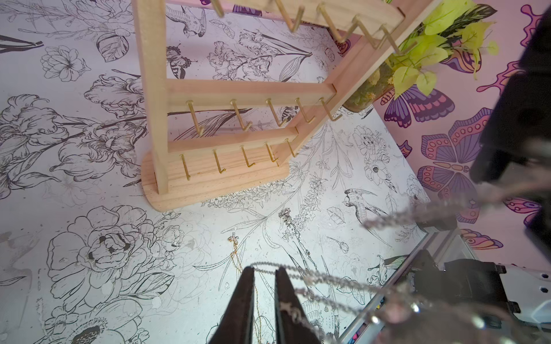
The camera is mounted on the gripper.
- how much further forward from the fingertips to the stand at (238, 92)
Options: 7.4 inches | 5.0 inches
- 5.0 inches
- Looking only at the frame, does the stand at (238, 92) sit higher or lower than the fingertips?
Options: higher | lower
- higher
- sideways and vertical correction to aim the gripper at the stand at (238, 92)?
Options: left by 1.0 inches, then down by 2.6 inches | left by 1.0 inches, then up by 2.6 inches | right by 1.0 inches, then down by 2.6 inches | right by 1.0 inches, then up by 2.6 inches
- left by 1.0 inches, then up by 2.6 inches
